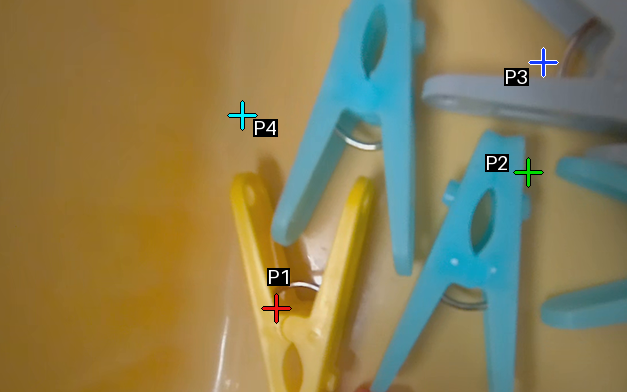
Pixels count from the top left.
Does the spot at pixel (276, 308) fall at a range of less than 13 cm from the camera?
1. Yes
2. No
1
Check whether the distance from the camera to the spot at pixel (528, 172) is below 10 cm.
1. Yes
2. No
1
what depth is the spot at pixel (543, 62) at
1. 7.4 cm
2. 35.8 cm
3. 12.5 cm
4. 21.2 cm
1
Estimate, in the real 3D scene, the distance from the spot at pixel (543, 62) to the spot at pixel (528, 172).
2.0 cm
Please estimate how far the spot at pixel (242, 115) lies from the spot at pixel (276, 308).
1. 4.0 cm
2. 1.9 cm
1
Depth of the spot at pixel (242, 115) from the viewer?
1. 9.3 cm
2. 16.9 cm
1
